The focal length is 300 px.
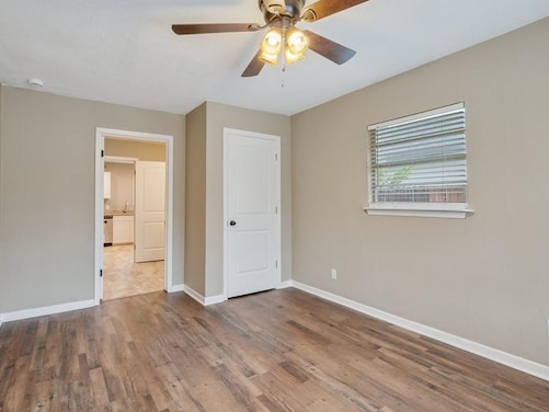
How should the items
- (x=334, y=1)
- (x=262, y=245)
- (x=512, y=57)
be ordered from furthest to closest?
(x=262, y=245) > (x=512, y=57) > (x=334, y=1)

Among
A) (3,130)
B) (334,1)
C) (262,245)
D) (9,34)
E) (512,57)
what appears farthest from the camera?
(262,245)

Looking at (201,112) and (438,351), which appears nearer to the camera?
(438,351)

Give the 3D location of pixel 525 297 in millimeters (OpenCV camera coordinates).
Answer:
(1771, 654, 2317)

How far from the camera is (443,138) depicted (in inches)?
109

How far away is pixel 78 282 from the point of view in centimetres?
322

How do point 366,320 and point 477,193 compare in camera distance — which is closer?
point 477,193

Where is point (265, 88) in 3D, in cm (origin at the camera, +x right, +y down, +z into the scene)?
(-11, -127, 323)

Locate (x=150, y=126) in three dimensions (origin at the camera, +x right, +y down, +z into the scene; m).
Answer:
(-1.64, -1.04, 3.76)

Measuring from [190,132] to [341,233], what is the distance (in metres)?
2.37

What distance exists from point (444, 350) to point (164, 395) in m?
2.21

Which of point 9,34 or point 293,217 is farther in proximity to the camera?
point 293,217

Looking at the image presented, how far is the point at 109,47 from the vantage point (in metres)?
2.24

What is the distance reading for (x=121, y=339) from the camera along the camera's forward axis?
254 cm

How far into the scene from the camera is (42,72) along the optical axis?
8.48 ft

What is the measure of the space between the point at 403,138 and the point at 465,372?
1.99 m

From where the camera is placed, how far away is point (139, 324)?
9.34ft

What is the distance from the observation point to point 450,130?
2698 millimetres

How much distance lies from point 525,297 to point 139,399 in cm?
273

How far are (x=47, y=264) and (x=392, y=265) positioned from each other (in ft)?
12.0

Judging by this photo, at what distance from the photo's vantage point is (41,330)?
264 centimetres

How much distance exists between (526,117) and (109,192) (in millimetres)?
8563

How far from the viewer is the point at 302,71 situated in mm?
2868
